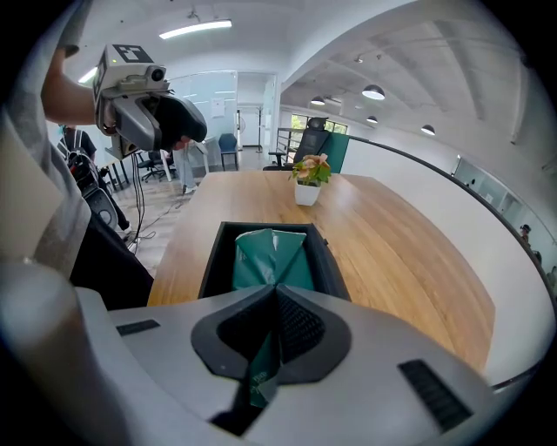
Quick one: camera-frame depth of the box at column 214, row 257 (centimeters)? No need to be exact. 13 centimeters.
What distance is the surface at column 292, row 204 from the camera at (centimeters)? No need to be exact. 40 centimeters.
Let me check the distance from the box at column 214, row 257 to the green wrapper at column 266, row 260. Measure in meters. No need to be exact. 0.06 meters.
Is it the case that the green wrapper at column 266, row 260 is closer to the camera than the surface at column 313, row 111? Yes.
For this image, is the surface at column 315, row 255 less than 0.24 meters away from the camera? Yes.
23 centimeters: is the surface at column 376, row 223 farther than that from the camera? Yes.
